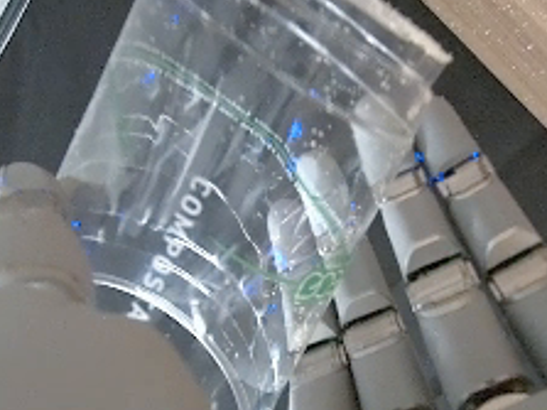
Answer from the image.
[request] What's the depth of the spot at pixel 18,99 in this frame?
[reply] ~860 mm
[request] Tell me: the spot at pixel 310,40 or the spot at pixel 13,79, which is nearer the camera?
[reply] the spot at pixel 310,40
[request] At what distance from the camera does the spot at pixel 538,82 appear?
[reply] ~397 mm
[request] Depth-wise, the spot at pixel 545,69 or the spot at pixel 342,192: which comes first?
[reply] the spot at pixel 342,192
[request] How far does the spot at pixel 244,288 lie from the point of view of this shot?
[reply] ~115 mm
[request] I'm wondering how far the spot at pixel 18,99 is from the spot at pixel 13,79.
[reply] ~31 mm
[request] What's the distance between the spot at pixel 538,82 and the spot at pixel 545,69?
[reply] ~34 mm
